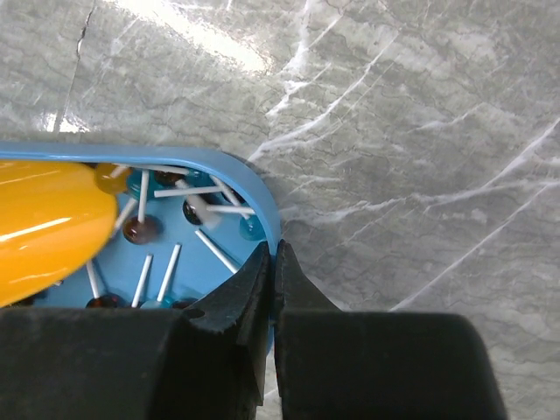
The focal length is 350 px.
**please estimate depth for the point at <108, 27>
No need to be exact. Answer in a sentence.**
Measured from the camera, the point at <108, 27> is 148 mm away.

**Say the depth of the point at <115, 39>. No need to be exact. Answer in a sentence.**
Along the camera's viewing axis, the point at <115, 39> is 149 mm out.

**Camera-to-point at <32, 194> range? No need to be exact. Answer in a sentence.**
The z-distance from the camera to the point at <32, 194> is 141 mm.

